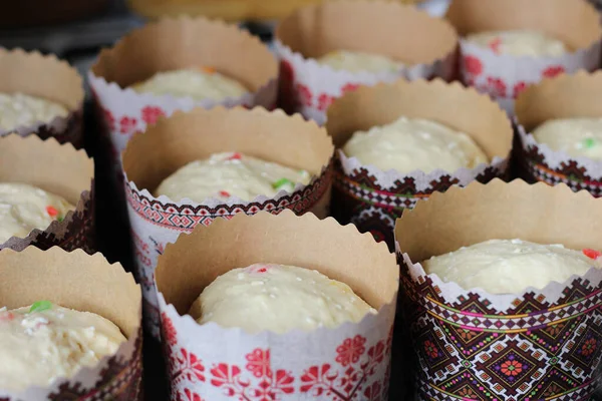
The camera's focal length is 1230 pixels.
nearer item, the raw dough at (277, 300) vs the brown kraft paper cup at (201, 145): the raw dough
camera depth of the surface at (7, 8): 0.720 m
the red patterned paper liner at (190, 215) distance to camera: 0.494 m
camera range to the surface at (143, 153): 0.545 m
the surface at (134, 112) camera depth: 0.570 m
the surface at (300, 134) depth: 0.556 m
